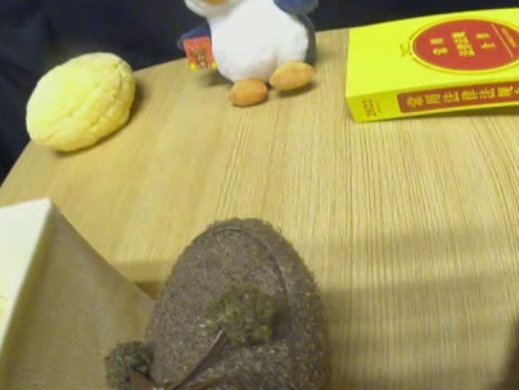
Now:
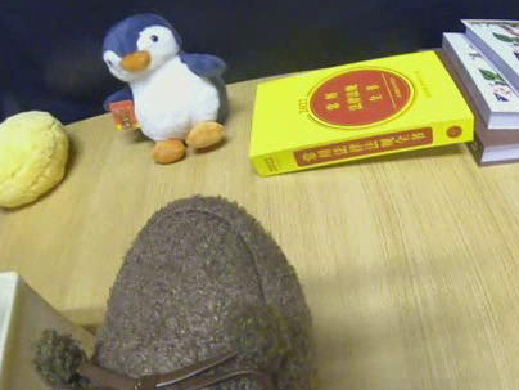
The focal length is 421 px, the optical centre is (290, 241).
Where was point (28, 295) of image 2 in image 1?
[63, 232]
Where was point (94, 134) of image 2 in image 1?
[165, 79]
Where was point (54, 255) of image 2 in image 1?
[109, 200]
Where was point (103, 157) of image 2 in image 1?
[173, 101]
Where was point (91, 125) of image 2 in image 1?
[163, 71]
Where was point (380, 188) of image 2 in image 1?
[496, 143]
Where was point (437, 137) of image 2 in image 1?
out of view
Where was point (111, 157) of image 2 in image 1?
[182, 101]
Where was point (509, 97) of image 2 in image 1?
out of view
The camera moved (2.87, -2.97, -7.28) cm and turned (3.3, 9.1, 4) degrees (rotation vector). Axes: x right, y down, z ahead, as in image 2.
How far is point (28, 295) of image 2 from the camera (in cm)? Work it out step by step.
Same point in image 1: (63, 232)
Lens distortion: too large to triangulate
Depth ≈ 25.2 cm
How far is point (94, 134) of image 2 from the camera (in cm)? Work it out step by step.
Same point in image 1: (165, 79)
Lens distortion: too large to triangulate
Depth ≈ 63.9 cm
